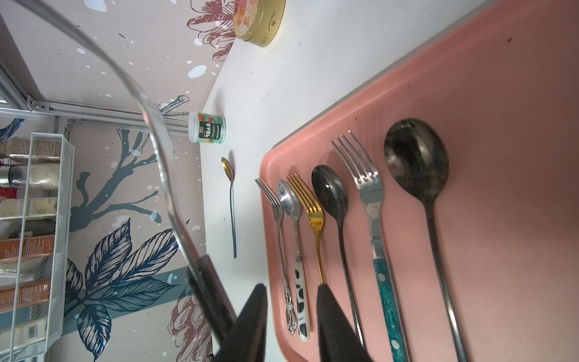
In the gripper frame, the vertical correction needed to align with the pink tray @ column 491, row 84 is 0.08m up.
To reach the silver fork @ column 258, row 180, the hand has to go left.
Measured against the claw, the pink tray lies right.
